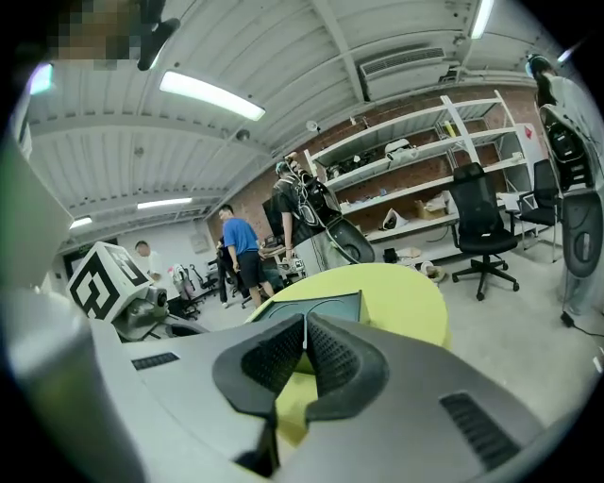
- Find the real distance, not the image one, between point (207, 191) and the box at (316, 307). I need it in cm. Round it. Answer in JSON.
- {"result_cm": 458}
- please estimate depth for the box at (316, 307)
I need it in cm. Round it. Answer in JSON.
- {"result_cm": 30}
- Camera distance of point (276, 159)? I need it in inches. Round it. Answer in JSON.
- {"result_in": 110}
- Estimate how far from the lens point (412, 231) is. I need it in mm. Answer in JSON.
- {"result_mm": 2032}
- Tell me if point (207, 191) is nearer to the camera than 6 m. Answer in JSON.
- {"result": true}
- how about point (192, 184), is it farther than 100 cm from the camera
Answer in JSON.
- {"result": true}
